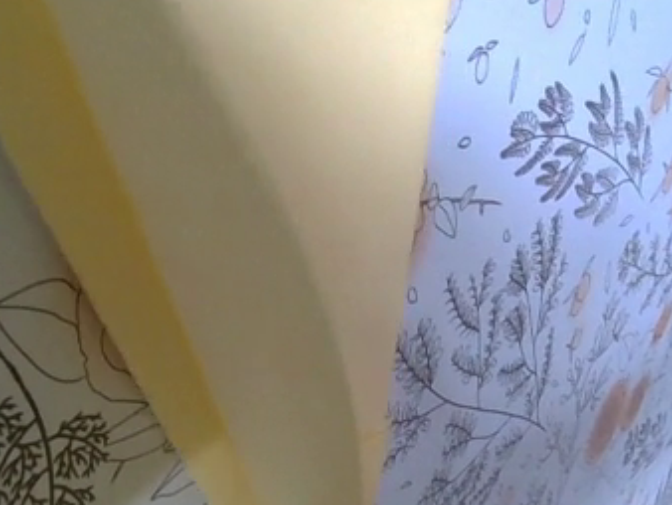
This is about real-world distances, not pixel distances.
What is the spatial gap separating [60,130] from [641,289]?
0.848 ft

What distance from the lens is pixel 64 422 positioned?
89 millimetres

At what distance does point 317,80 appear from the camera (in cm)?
10.4

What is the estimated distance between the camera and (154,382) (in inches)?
3.83

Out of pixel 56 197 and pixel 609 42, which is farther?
pixel 609 42

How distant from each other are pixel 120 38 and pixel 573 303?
0.594 ft

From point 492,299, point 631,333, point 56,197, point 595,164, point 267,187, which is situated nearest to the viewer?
point 56,197

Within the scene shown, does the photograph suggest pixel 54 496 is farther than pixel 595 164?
No

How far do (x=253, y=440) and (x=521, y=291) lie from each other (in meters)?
0.101

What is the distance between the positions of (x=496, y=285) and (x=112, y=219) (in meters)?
0.113

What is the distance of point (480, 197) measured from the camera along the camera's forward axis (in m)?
0.160

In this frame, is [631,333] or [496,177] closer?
[496,177]

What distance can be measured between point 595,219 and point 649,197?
47 millimetres

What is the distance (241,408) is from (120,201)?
0.129 feet

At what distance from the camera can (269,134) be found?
99 millimetres

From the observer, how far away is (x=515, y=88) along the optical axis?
0.516ft

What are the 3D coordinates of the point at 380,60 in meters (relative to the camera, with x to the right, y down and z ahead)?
(0.006, -0.027, 0.115)

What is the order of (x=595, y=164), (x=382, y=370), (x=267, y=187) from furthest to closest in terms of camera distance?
(x=595, y=164) → (x=382, y=370) → (x=267, y=187)

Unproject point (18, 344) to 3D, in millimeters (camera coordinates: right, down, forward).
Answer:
(-34, 10, 81)

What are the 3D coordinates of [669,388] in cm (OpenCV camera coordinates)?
(17.5, 7.2, 40.7)

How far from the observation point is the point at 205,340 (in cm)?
10.1

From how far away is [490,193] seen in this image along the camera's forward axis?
16.3 cm

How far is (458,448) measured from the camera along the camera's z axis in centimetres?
19.2
